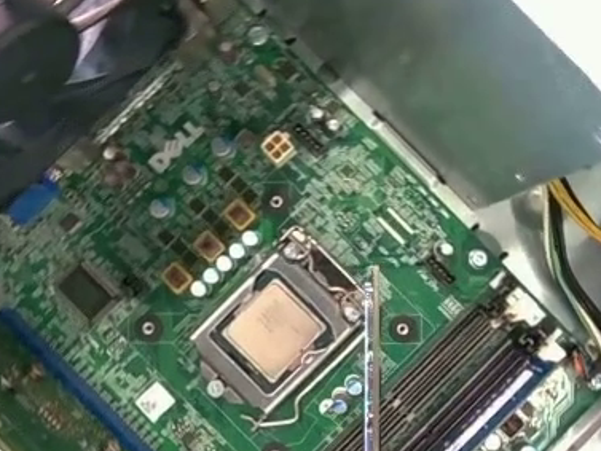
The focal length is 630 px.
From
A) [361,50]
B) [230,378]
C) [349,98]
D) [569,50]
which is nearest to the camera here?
[569,50]

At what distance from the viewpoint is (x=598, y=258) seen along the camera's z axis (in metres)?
0.272

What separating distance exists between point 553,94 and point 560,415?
0.550 feet

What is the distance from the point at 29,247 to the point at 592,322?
9.32 inches

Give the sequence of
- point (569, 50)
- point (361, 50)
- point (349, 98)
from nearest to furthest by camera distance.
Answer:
point (569, 50), point (361, 50), point (349, 98)

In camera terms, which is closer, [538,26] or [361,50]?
[538,26]

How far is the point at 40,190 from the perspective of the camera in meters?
0.267

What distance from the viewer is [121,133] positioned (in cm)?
27.3

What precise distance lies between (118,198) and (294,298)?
0.279 ft

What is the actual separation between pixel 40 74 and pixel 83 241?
0.343 feet

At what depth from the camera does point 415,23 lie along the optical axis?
0.573ft

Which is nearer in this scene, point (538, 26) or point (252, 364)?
point (538, 26)

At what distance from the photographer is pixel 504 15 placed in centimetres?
13.4

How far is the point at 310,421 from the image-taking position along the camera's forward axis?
0.259 meters

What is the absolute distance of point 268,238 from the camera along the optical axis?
10.45 inches

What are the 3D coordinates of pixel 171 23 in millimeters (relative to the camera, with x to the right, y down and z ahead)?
(-41, -65, 211)

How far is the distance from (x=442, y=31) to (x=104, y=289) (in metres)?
0.173

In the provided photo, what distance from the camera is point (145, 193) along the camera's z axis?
0.270m

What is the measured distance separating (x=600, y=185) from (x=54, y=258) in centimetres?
23.8

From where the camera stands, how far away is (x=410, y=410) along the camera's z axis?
255 mm

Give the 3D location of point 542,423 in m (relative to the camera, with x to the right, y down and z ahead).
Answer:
(0.102, 0.083, 0.256)

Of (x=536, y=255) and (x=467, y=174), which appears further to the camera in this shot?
(x=536, y=255)

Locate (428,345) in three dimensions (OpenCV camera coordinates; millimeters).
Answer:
(54, 50, 261)
